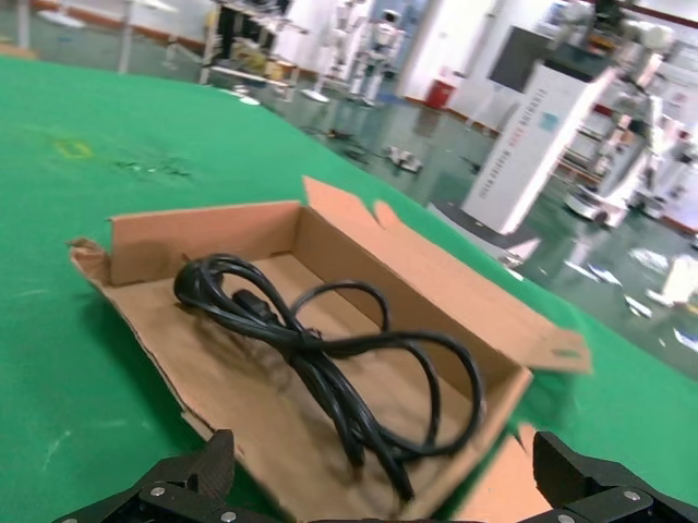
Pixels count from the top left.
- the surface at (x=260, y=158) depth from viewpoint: 24.3 in
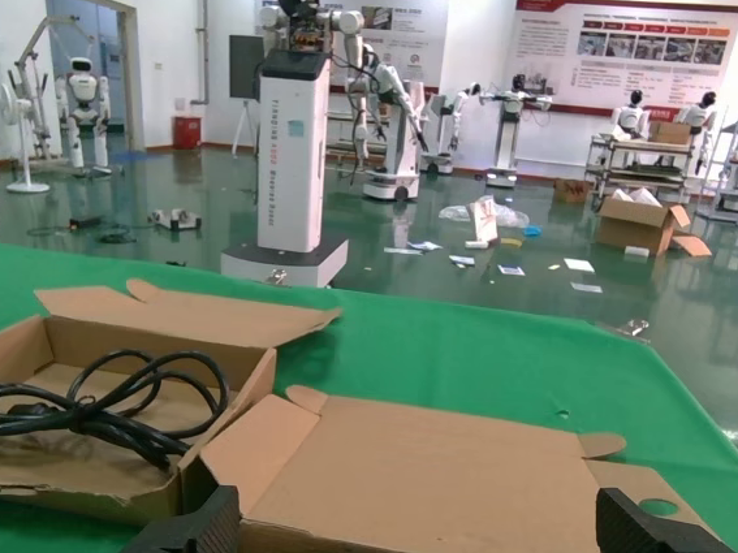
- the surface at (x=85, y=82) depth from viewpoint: 215.2 in
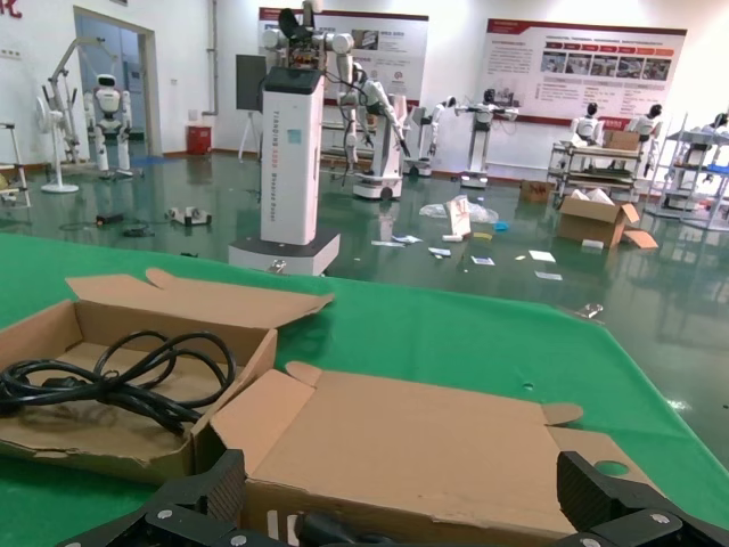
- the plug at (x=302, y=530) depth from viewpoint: 10.2 in
